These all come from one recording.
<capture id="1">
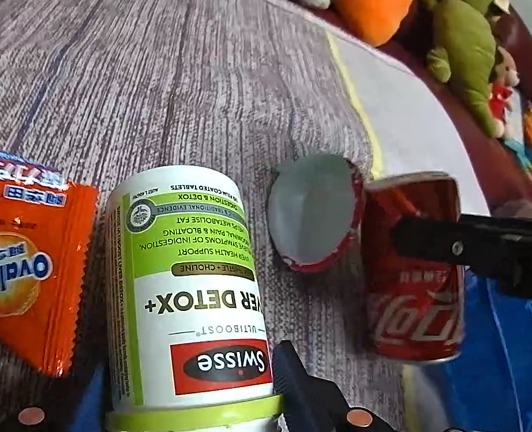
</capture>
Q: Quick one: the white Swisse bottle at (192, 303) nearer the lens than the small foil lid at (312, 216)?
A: Yes.
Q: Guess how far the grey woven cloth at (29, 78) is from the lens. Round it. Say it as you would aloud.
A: Sixteen centimetres.
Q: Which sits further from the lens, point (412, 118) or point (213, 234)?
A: Point (412, 118).
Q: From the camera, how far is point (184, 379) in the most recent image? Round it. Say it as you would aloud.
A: Eight centimetres.
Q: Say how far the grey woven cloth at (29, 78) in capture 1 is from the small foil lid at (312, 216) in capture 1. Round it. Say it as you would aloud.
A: Eighteen centimetres.
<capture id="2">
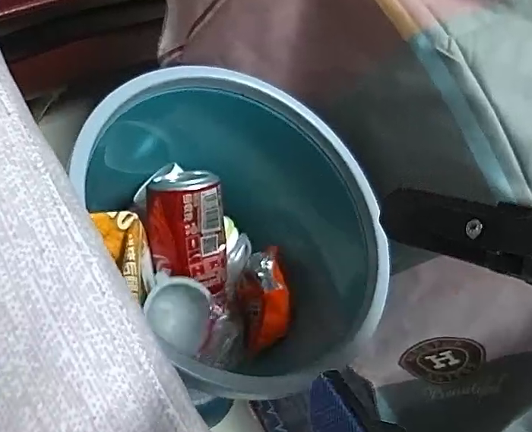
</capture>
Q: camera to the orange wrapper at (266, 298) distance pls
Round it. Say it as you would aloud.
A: Thirty-seven centimetres.
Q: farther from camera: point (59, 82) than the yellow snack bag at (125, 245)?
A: Yes.
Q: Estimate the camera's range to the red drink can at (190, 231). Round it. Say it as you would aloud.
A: Thirty-five centimetres.
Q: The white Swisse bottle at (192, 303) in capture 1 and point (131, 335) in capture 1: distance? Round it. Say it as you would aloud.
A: Two centimetres.
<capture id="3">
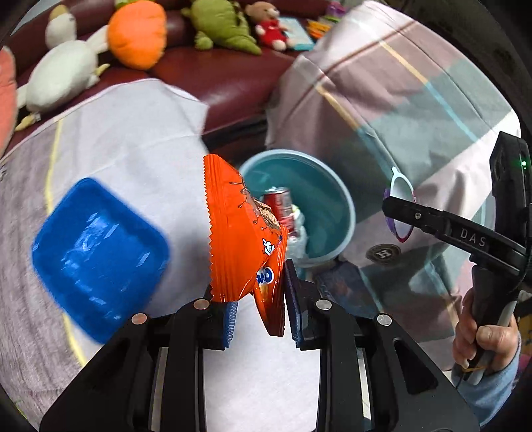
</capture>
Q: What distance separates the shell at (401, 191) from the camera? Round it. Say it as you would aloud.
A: Seventeen centimetres.
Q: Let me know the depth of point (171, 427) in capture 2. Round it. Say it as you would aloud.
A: Sixteen centimetres.
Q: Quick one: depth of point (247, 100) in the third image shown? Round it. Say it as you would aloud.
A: Fifty-four centimetres.
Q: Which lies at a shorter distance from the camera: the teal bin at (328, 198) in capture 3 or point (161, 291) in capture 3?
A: Point (161, 291) in capture 3.
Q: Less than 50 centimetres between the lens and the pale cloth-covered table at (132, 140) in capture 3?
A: Yes.
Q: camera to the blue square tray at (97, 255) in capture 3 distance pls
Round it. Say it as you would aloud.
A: Eighteen centimetres.
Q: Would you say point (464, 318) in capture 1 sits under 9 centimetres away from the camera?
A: No.
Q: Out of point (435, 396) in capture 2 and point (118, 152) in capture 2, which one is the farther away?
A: Point (435, 396) in capture 2.
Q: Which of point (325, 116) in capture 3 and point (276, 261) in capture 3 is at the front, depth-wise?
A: Point (276, 261) in capture 3.
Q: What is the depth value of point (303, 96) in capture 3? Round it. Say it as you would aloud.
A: Thirty-eight centimetres.
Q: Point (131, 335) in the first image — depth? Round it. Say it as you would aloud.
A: Nine centimetres.
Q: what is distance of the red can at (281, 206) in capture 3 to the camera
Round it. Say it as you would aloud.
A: Forty-one centimetres.
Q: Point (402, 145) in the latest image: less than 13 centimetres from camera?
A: No.
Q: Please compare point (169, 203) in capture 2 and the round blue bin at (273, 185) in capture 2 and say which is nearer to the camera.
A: Point (169, 203) in capture 2.
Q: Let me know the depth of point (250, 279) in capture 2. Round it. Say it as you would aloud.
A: Thirty-nine centimetres.
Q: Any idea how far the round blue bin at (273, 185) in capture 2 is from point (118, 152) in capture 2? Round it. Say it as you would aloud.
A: Fourteen centimetres.
